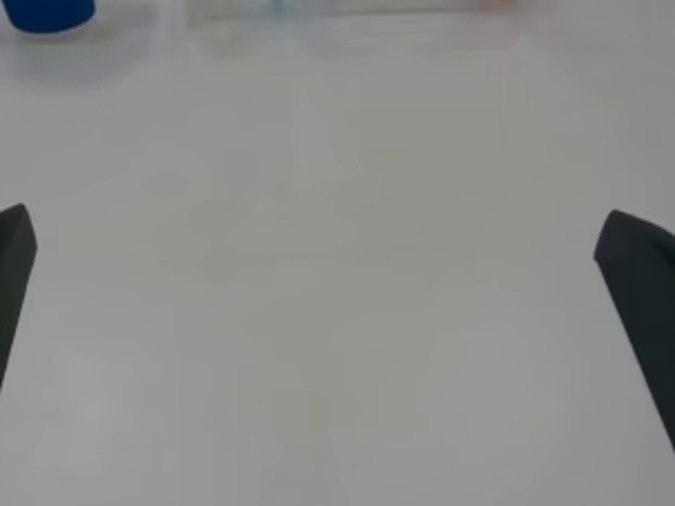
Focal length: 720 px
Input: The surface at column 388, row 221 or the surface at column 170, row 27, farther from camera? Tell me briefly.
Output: That would be the surface at column 170, row 27.
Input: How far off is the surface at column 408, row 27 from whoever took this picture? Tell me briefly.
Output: The surface at column 408, row 27 sits about 0.497 meters away.
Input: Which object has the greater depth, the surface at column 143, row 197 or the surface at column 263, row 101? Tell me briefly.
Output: The surface at column 263, row 101 lies farther out.
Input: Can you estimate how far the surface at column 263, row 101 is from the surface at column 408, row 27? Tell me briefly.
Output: Close to 0.135 meters.
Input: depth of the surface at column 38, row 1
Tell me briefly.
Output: That's 0.445 meters.
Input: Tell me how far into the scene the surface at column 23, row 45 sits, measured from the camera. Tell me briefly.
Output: The surface at column 23, row 45 sits about 0.462 meters away.
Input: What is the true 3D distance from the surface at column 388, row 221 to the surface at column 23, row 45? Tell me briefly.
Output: approx 0.289 meters
